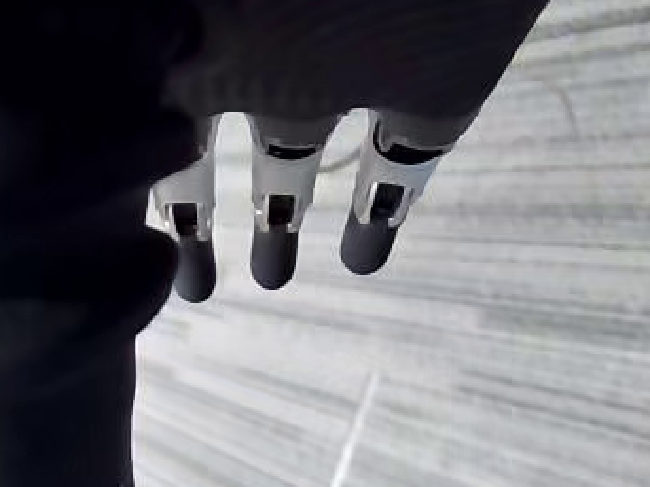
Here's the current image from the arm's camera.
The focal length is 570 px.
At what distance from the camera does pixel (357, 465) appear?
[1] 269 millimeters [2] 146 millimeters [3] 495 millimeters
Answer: 3
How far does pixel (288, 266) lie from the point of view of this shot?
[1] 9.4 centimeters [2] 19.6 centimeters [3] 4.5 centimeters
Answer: 2
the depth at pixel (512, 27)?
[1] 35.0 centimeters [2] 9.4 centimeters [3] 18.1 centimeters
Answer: 2
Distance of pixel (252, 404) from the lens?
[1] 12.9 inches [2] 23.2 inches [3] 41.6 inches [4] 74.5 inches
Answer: 2
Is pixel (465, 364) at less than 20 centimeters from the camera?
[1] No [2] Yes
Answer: 1
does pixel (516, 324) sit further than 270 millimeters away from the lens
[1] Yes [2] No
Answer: 1
